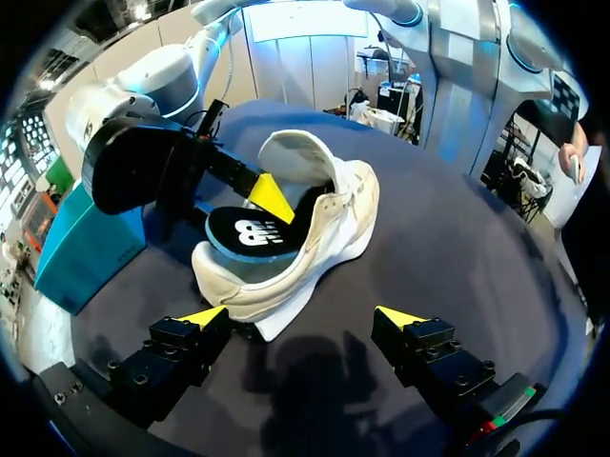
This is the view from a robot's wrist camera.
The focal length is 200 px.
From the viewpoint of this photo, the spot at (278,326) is 20 centimeters away.
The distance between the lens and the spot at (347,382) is 16 centimeters.
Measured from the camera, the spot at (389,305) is 21 centimeters away.
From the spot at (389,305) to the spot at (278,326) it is 13 centimeters.
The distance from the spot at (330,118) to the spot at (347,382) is 66 centimeters.
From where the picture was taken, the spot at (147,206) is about 38 centimeters away.
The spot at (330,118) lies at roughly 57 centimeters from the camera.
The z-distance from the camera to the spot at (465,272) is 22 centimeters.
